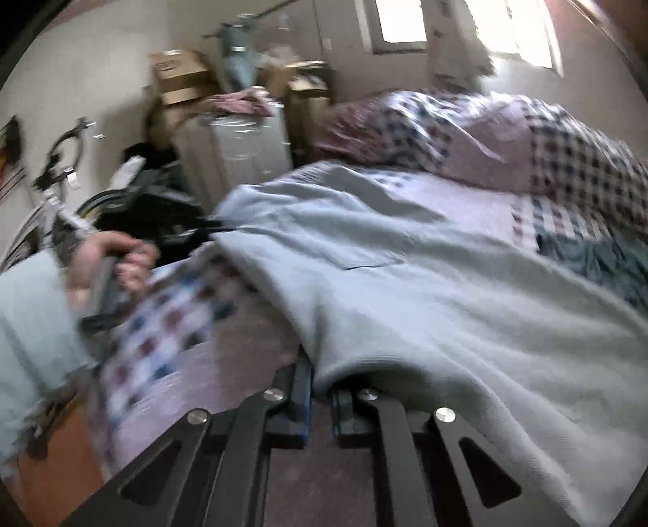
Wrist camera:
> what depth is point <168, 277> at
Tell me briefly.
The z-distance from the camera to point <168, 277> is 31.6 cm.
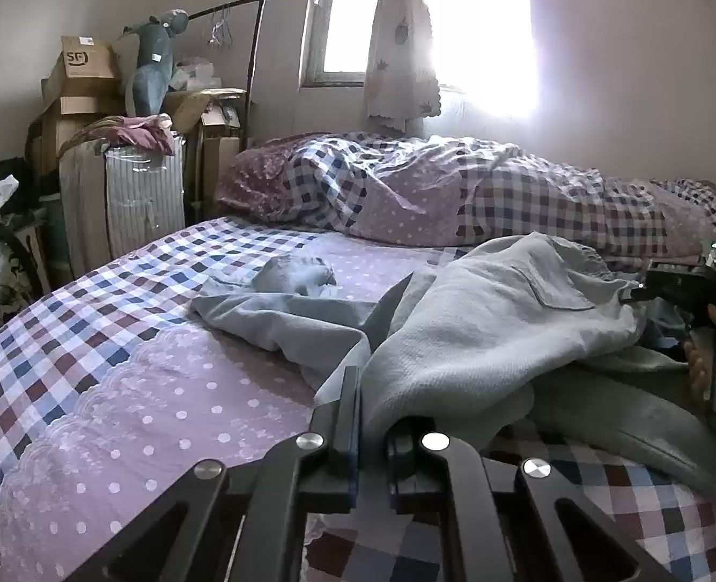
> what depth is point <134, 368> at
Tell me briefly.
The z-distance from the camera to point <134, 368> is 25.7 cm.
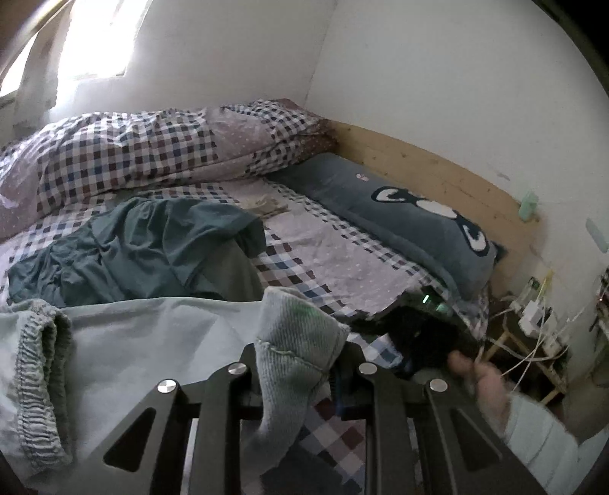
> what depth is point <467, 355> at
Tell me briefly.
The z-distance from the camera to point <467, 355> is 19.3 cm.
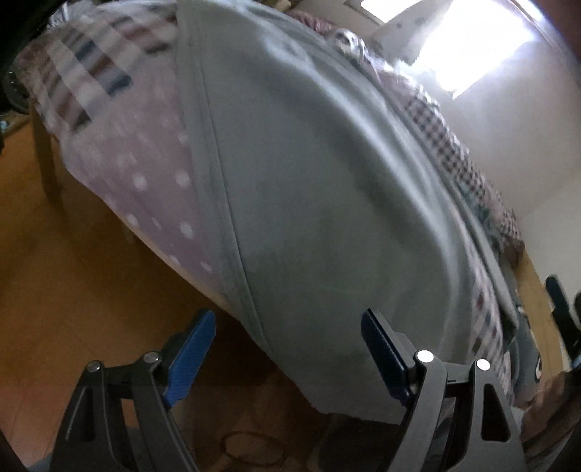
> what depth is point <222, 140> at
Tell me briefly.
The z-distance from the camera to point <222, 140> is 11.8 cm.
